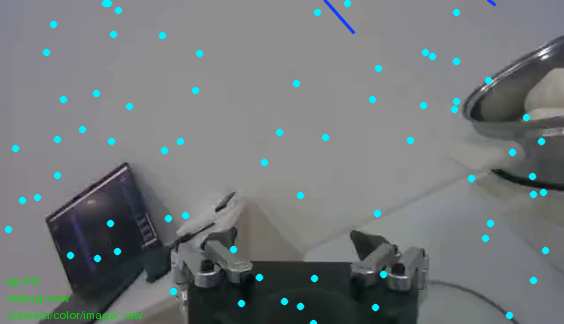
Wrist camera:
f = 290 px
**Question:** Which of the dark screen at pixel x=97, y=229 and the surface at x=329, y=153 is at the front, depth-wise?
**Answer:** The surface at x=329, y=153

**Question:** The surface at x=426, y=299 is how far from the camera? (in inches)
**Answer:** 16.8 inches

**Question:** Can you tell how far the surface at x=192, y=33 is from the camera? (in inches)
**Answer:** 25.8 inches

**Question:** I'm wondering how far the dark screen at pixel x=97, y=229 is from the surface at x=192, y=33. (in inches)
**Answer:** 23.3 inches

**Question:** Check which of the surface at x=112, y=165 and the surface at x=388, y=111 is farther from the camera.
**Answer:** The surface at x=112, y=165

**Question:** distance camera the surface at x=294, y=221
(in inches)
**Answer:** 29.5 inches

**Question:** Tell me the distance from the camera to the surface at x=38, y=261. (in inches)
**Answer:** 37.0 inches

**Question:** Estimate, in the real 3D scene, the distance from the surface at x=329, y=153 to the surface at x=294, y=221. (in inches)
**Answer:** 7.9 inches

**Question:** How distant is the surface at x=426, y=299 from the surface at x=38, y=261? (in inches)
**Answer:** 44.6 inches

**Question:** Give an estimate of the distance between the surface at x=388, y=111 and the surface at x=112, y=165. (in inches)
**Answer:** 28.5 inches

